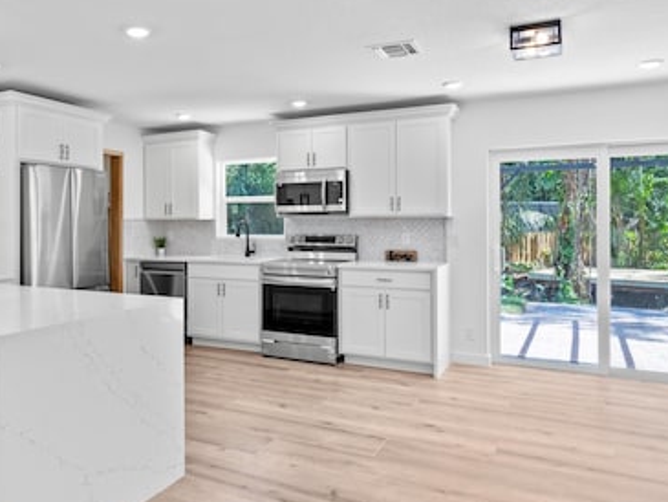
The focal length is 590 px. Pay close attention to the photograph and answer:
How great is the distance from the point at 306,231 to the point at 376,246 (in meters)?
0.75

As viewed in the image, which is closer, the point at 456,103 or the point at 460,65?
the point at 460,65

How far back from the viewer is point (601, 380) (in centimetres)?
522

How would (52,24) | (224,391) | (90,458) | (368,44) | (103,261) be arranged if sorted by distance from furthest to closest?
(103,261), (224,391), (368,44), (52,24), (90,458)

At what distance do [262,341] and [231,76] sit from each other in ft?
8.39

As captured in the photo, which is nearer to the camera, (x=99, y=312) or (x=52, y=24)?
(x=99, y=312)

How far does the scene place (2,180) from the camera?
4470 mm

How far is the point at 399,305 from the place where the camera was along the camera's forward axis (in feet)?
17.2

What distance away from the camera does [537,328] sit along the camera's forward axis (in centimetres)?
560

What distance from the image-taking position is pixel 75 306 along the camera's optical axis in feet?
8.62

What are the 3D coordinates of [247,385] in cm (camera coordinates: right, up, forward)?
(-69, -105, 466)

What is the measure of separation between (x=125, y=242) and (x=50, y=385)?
4309mm

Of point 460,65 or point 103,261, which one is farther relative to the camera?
point 103,261

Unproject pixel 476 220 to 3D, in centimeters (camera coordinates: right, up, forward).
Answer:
(125, 28, 556)

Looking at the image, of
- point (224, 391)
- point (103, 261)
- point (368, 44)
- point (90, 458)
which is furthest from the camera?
point (103, 261)

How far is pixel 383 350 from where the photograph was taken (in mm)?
5302

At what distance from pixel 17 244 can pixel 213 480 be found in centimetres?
273

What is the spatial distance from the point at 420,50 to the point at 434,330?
231 centimetres

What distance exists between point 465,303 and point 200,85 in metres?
3.04

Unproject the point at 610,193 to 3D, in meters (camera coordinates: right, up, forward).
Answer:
(2.28, 0.50, 5.32)

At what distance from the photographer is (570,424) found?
407 cm

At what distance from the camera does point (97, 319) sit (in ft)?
7.88

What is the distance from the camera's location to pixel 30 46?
3441 mm
